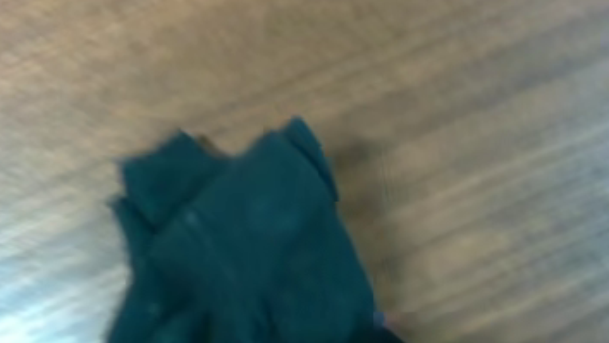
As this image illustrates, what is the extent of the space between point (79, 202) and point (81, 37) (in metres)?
0.044

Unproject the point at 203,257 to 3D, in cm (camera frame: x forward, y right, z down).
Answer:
(12.1, -2.2, 1.9)

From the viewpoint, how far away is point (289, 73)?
13.9 cm

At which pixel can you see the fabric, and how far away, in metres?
(248, 240), 0.121 metres

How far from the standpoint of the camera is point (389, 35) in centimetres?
14.1

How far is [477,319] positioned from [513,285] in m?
0.011

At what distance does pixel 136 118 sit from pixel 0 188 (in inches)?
1.49

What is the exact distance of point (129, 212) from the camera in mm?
129

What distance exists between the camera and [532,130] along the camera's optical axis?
134mm

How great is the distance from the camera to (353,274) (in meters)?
0.123

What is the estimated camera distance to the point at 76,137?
0.135 meters

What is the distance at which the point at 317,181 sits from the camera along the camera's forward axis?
0.410ft

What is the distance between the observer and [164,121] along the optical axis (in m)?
0.136

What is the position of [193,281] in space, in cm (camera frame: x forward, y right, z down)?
(12.1, -2.5, 2.4)
